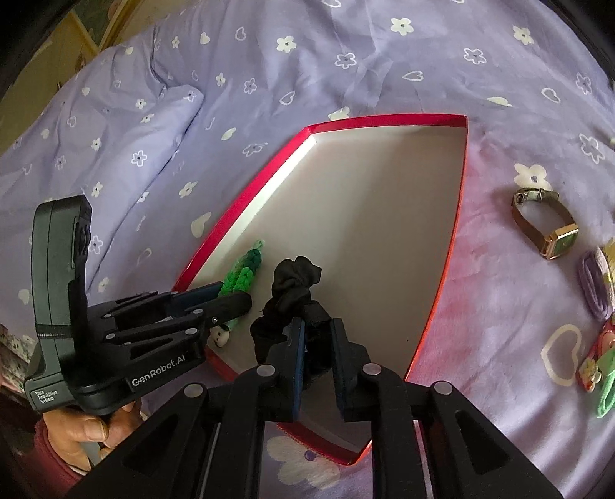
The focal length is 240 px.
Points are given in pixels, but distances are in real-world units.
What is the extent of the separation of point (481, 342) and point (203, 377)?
179mm

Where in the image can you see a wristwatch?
(546,225)

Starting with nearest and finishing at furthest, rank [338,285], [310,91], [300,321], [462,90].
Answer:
[300,321] → [338,285] → [462,90] → [310,91]

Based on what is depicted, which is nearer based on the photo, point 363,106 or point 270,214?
point 270,214

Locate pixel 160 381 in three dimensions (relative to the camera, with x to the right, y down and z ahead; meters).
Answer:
(-0.072, 0.057, 0.086)

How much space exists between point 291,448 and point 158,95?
0.98 meters

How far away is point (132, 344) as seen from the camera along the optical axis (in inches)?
3.70

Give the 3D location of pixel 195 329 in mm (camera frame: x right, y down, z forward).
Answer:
(-64, 37, 116)

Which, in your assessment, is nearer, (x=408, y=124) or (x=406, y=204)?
(x=406, y=204)

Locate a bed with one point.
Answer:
(346, 58)

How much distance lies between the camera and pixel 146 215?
39.8 cm

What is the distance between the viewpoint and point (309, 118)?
1.094 ft

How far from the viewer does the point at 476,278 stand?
11.8 centimetres

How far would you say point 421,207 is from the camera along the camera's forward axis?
0.16 metres

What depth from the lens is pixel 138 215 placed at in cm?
42.2

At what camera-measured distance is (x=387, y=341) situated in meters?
0.12

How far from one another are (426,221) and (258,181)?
0.19 meters

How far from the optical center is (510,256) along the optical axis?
0.375 ft

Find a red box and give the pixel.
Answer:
(449, 237)

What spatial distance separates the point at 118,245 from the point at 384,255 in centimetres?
53.2
